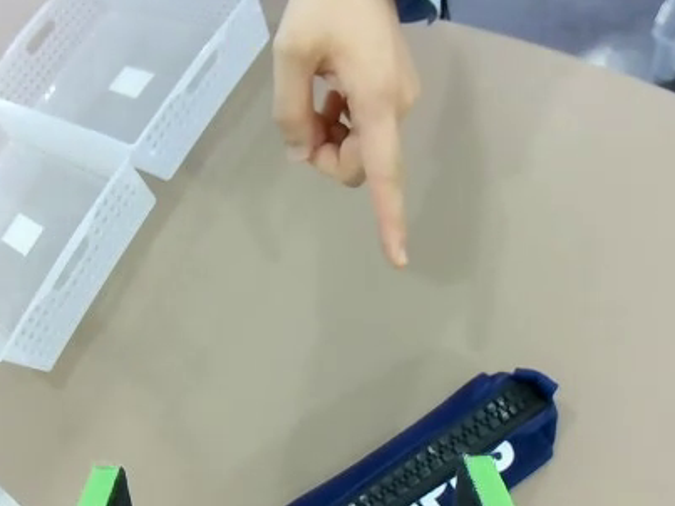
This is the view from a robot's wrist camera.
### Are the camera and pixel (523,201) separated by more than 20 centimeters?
yes

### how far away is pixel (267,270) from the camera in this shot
50.1 centimeters

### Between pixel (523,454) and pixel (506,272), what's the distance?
14.1 centimeters

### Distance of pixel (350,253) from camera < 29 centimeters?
no

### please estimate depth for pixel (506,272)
45.3 centimeters

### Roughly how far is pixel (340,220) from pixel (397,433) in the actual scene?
18.1 centimeters

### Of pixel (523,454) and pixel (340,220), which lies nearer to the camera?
pixel (523,454)

